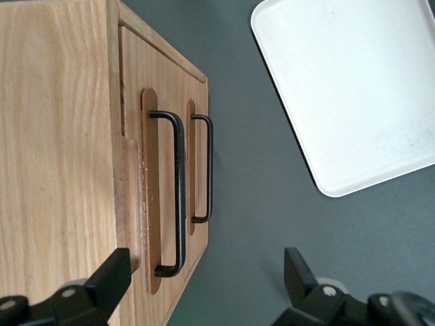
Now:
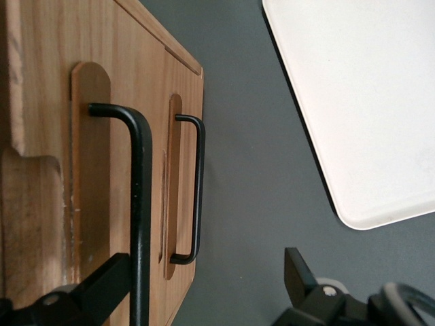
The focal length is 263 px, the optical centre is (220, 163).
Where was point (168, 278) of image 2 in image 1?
[191, 233]
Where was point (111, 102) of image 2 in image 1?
[158, 109]
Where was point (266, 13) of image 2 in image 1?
[254, 33]
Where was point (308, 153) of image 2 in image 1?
[292, 140]
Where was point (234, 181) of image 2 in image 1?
[235, 165]
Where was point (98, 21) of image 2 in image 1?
[152, 63]
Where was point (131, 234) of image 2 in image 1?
[177, 183]
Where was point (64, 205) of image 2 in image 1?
[140, 166]
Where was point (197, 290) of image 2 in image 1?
[210, 254]
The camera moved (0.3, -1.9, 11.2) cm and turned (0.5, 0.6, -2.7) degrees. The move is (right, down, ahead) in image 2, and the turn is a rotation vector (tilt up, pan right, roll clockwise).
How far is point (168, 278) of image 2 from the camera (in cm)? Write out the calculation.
In image 1: (191, 233)
Lens distortion: small
Corrected for the turn = (191, 233) rotated by (-0.5, -0.6, 2.7) degrees = (185, 234)
Disparity in y = 234 − 278 = -44 px
Pixels from centre = 234 − 163 = 71 px
Depth = (focal length × move down − pixels from centre × move ahead) ÷ disparity = (263 × (-1.9) − 71 × 11.2) ÷ (-44) = (-499.7 − 795.2) ÷ (-44) = -1294.9 ÷ (-44) = 29.4 cm
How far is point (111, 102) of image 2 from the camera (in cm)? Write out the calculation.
In image 1: (158, 109)
Lens distortion: small
Corrected for the turn = (158, 109) rotated by (-0.5, -0.6, 2.7) degrees = (158, 108)
Disparity in x = 158 − 111 = 47 px
Pixels from centre = 158 − 220 = -62 px
Depth = (focal length × move right − pixels from centre × move ahead) ÷ disparity = (263 × 0.3 − (-62) × 11.2) ÷ 47 = (78.9 − (-694.4)) ÷ 47 = 773.3 ÷ 47 = 16.5 cm
